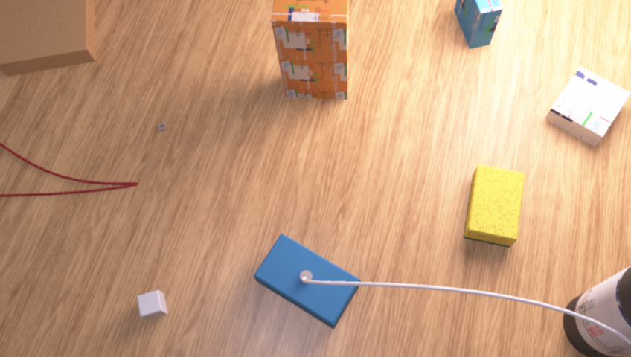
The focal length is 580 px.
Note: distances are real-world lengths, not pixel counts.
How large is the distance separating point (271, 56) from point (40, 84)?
338 millimetres

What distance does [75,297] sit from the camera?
0.71m

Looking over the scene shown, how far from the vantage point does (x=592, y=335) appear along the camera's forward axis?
1.966 feet

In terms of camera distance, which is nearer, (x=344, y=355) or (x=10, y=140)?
(x=344, y=355)

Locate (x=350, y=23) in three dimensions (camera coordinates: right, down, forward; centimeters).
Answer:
(5.1, -22.9, 85.2)

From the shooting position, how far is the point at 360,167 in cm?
75.9

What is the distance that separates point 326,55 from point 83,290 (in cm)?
41.7

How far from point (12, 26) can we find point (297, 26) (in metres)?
0.46

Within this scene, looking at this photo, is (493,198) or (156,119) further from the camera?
(156,119)

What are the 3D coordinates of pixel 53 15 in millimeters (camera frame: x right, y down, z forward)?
(-384, -239, 847)

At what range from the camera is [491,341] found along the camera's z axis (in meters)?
0.66

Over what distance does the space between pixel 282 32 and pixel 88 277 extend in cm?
38.5

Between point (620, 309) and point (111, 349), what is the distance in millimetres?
549

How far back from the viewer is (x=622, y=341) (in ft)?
1.82

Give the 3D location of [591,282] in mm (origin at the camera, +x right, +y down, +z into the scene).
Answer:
(327, 124, 684)

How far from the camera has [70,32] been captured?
834 mm

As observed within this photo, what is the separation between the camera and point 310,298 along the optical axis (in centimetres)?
66.1

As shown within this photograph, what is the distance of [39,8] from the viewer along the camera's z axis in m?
0.85

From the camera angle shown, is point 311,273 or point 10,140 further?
point 10,140

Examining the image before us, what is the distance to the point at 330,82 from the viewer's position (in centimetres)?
76.4

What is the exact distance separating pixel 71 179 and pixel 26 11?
280 mm
